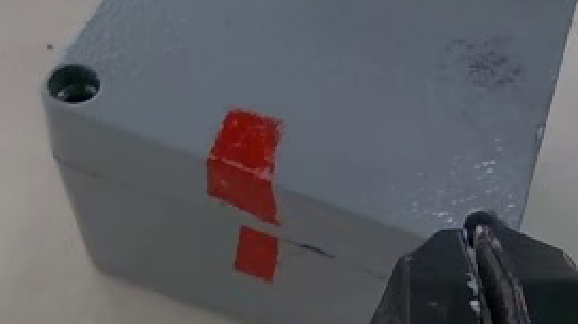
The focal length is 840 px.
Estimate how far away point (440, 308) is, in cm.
7.4
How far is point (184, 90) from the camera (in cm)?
13.2
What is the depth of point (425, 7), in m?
0.152
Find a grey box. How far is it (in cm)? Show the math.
Location: (314, 71)
Edge pixels: (86, 25), (530, 185)
Apparent size = √((530 − 86)² + (185 − 25)²) = 472 px
Physical size ≈ 7.6 cm
Depth = focal length × physical size / apparent size = 840 × 7.6 / 472 = 13.5 cm
